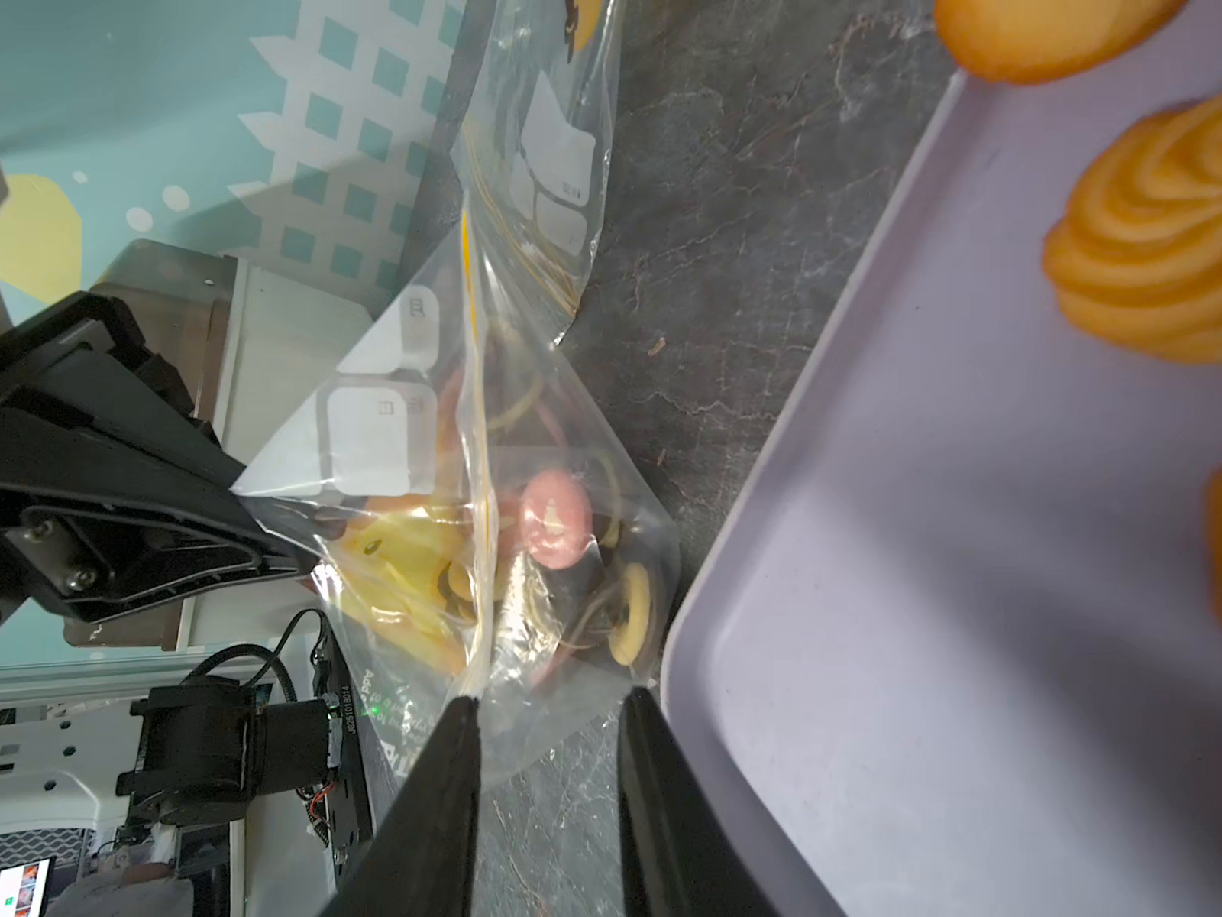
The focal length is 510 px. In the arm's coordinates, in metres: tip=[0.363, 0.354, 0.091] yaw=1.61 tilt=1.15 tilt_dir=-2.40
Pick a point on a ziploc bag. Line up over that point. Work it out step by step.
Ziploc bag: pixel (450, 472)
Where the gripper would land: (782, 703)
Error right in the image ~ -0.027 m
Error up in the image ~ 0.051 m
Image right, in the arm's axes = (cos(yaw), sin(yaw)) = (cos(1.61), sin(1.61)) = (-0.039, 0.999)
Image up, in the arm's axes = (-sin(yaw), cos(yaw)) = (-0.999, -0.039)
Move = error right * image right + error up * image up = -0.027 * (-0.039, 0.999) + 0.051 * (-0.999, -0.039) = (-0.050, -0.029) m
Target = tip + move = (0.363, 0.354) + (-0.050, -0.029) = (0.313, 0.325) m
Length of the move = sqrt((-0.050)**2 + (-0.029)**2) = 0.058 m
Already lined up (within 0.02 m)? 0.058 >= 0.02, so no
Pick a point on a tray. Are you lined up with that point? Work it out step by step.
Tray: pixel (964, 695)
Where the gripper would land: (782, 703)
Error right in the image ~ 0.041 m
Error up in the image ~ 0.005 m
Image right, in the arm's axes = (cos(yaw), sin(yaw)) = (cos(1.61), sin(1.61)) = (-0.039, 0.999)
Image up, in the arm's axes = (-sin(yaw), cos(yaw)) = (-0.999, -0.039)
Move = error right * image right + error up * image up = 0.041 * (-0.039, 0.999) + 0.005 * (-0.999, -0.039) = (-0.007, 0.041) m
Target = tip + move = (0.363, 0.354) + (-0.007, 0.041) = (0.356, 0.395) m
Length of the move = sqrt((-0.007)**2 + 0.041**2) = 0.042 m
Lined up (within 0.02 m)? 0.042 >= 0.02, so no
